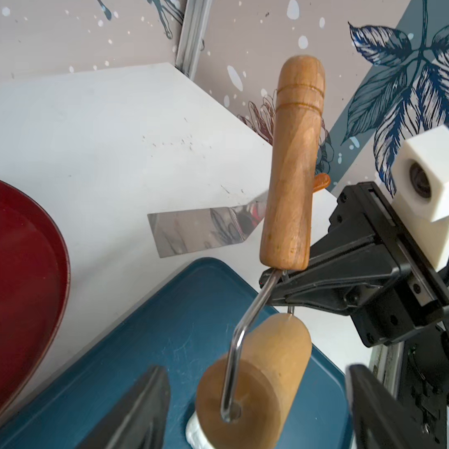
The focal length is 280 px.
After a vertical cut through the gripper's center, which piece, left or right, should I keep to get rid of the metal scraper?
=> right
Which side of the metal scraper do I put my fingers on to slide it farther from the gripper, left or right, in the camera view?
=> right
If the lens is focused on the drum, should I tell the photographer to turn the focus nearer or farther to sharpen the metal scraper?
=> farther
